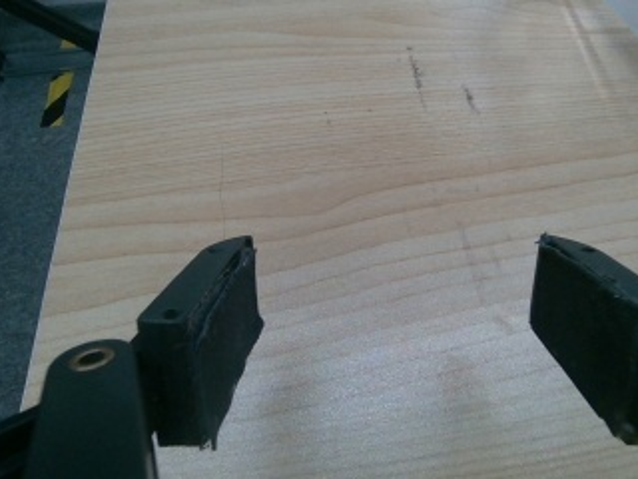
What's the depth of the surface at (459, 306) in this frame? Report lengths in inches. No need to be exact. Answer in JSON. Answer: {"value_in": 6}
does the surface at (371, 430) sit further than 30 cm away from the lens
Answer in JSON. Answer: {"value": false}
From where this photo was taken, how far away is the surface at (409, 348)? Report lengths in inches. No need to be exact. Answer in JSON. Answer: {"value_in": 5}
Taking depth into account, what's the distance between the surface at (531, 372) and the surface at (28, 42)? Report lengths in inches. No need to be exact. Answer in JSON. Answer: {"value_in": 53}
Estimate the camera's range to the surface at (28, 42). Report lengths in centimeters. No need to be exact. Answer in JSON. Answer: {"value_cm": 110}
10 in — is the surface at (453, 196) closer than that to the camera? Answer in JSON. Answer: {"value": true}
